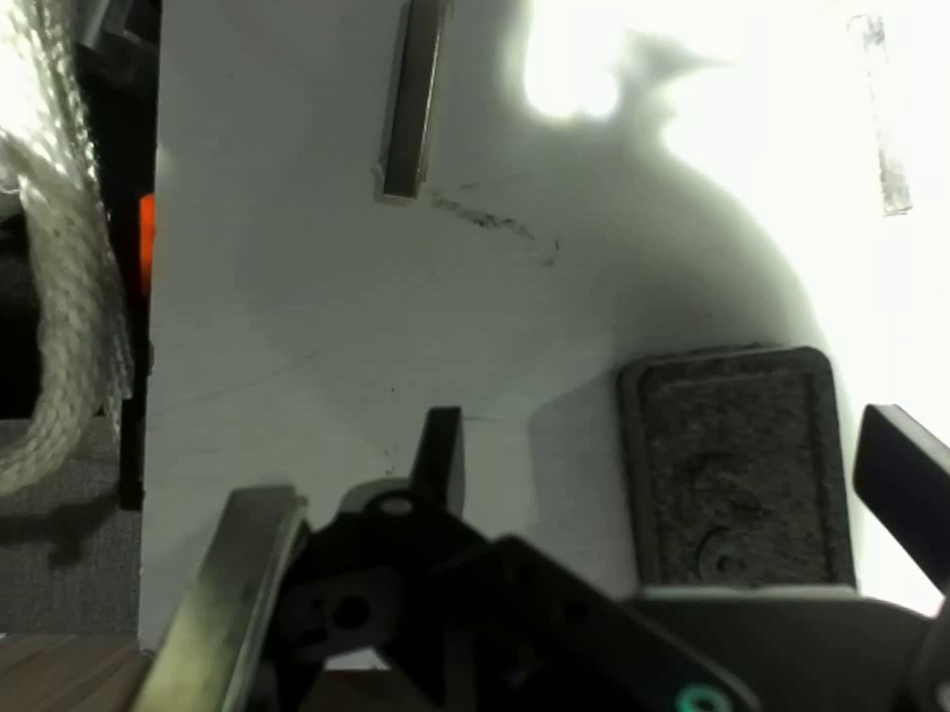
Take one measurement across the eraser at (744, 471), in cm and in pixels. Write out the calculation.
Physical size: about 5.2 cm
Endpoints: (626, 484), (841, 461)
Apparent size = sqrt((841 - 626)^2 + (484 - 461)^2) = 216 px
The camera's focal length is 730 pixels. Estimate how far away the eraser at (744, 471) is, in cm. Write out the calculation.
Distance from the camera = focal length * physical size / apparent size = 730 * 5.2 / 216 = 17.6 cm
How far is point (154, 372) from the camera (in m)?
0.208
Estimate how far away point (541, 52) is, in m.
0.213
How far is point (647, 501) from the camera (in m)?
0.174
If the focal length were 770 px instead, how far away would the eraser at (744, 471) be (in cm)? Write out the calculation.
Distance from the camera = focal length * physical size / apparent size = 770 * 5.2 / 216 = 18.5 cm
